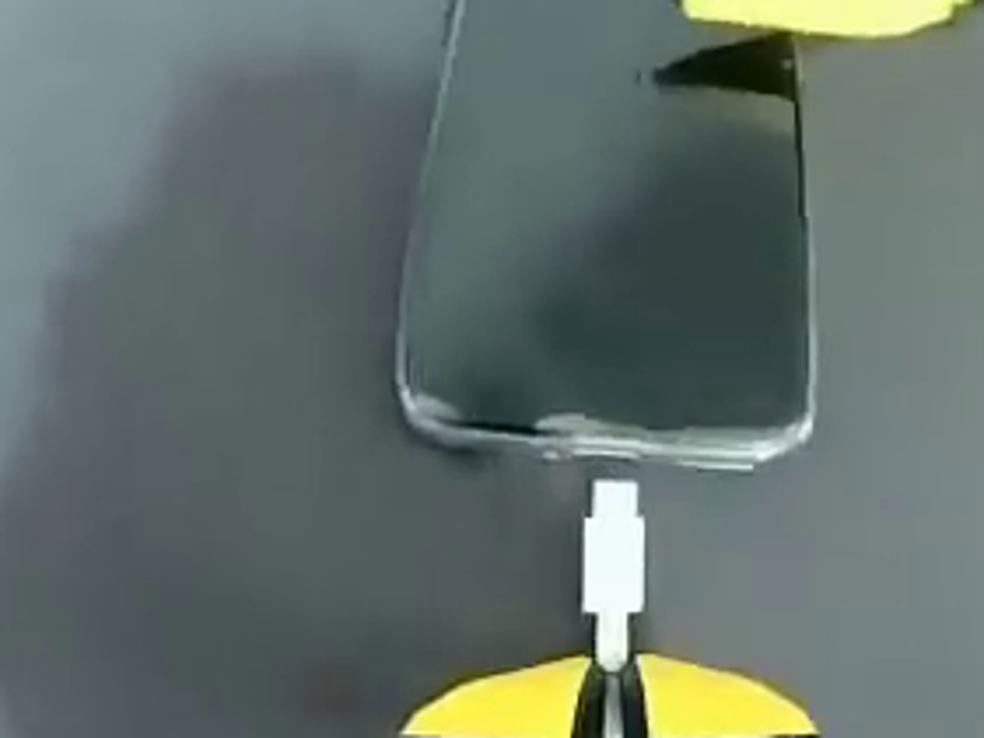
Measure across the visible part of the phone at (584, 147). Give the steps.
Real size ~ 8.1 cm
Endpoints: (430, 137), (801, 163)
Size in the image = sqrt((801 - 430)**2 + (163 - 137)**2) = 372 px
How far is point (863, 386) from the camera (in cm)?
14.5
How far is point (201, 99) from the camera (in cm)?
15.4
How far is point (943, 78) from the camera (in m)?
0.172
